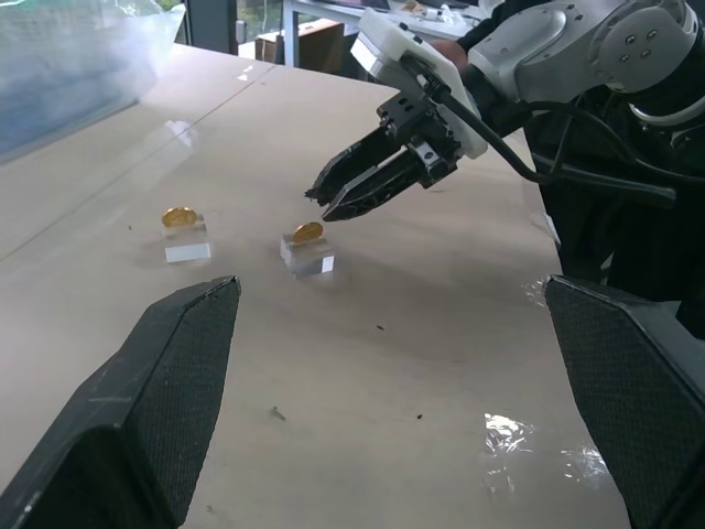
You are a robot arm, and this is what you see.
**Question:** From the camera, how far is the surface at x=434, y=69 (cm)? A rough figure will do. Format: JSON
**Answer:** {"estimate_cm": 23}

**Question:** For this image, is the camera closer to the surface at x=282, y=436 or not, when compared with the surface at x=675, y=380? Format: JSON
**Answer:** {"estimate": false}

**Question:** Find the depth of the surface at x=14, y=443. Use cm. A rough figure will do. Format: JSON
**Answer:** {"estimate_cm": 19}

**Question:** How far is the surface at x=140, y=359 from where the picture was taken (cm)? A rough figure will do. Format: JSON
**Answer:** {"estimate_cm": 6}

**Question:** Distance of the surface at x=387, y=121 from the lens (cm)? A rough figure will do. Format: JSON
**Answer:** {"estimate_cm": 27}

